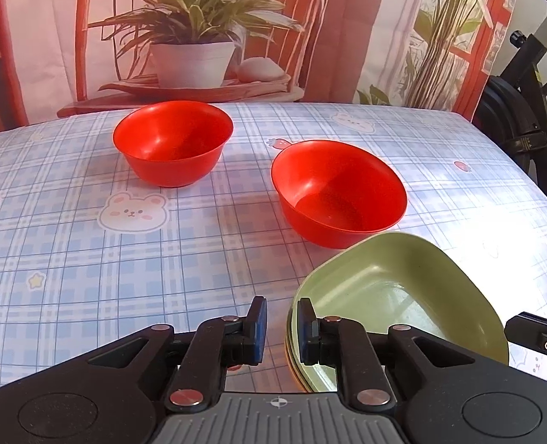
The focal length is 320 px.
table position in the image: 51,259
pixel 236,166 z-depth: 30.9 centimetres
distance from camera to pixel 396,335: 8.5 centimetres
